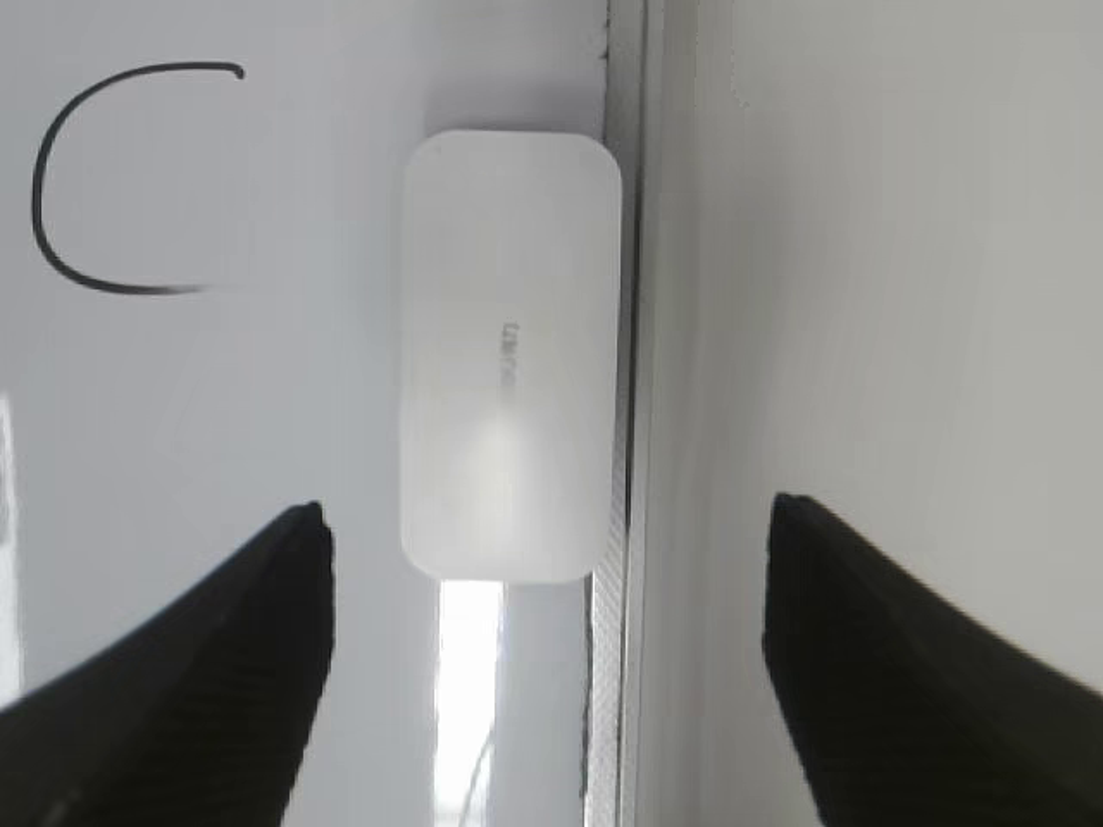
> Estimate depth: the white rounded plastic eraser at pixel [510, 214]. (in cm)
24.1 centimeters, roughly.
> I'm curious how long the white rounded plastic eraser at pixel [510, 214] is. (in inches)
close to 5.1 inches
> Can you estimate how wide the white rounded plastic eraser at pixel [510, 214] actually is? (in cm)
Probably around 6.2 centimeters.
